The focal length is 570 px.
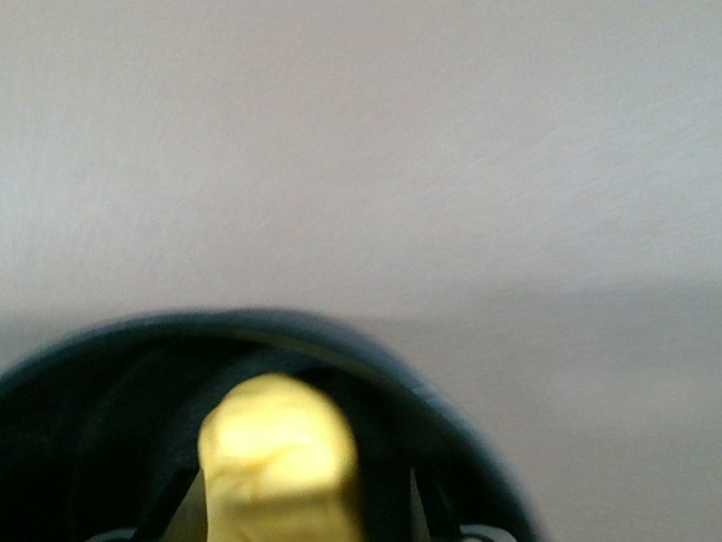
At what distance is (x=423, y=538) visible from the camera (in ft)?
0.429

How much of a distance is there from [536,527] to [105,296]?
0.615 feet

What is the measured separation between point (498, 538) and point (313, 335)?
11.1 centimetres

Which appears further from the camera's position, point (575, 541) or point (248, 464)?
point (575, 541)

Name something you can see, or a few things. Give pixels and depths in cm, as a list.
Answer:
- yellow potato (279, 511): 16.0 cm

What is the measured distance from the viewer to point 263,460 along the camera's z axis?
6.41 inches

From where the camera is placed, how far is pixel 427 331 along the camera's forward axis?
216 millimetres

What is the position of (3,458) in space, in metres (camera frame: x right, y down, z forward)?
(-0.117, 0.061, 0.180)

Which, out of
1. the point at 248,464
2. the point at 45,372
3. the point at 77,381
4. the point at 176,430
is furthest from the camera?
the point at 176,430

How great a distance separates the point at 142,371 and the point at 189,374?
0.058 feet

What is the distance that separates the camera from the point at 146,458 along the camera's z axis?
0.218 meters

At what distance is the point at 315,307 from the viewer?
216 millimetres

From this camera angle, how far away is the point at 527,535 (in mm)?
168

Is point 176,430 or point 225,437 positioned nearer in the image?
point 225,437

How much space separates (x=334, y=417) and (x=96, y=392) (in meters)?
0.098

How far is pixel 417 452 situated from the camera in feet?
0.703

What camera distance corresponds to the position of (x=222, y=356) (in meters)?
0.213

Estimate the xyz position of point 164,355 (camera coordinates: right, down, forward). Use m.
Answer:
(-0.074, 0.032, 0.213)
